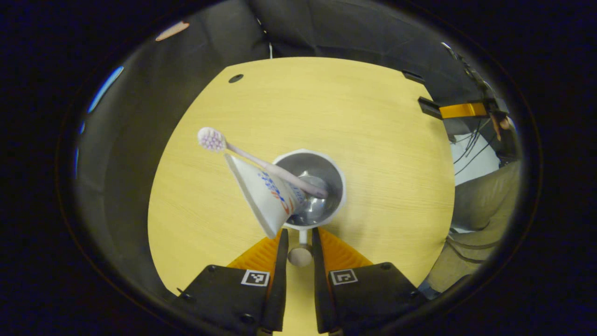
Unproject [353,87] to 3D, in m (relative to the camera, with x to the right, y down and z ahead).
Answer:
(0.117, -0.199, 0.254)

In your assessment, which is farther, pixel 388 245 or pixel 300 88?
pixel 300 88

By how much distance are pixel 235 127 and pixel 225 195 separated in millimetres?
142

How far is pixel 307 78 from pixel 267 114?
0.480 ft

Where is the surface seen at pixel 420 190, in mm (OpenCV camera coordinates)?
(196, 38, 175)

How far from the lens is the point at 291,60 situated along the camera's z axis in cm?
31.3

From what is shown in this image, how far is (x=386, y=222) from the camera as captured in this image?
0.17 meters

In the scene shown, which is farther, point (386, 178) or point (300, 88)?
point (300, 88)

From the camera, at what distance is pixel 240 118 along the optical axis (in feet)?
0.83

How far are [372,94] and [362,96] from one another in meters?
0.03

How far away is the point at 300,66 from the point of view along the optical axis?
11.75 inches

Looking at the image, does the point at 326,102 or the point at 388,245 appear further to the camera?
the point at 326,102

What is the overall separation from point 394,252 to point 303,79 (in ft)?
1.35

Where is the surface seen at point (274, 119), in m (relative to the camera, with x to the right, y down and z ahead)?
(-0.043, -0.100, 0.243)

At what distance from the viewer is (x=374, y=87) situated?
250mm

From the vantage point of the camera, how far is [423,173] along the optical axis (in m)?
0.18

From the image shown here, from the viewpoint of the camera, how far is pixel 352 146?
216 mm

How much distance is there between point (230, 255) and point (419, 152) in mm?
370

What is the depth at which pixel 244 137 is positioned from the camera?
0.24m

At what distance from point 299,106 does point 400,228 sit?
0.942 feet

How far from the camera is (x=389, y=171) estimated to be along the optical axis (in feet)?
0.64
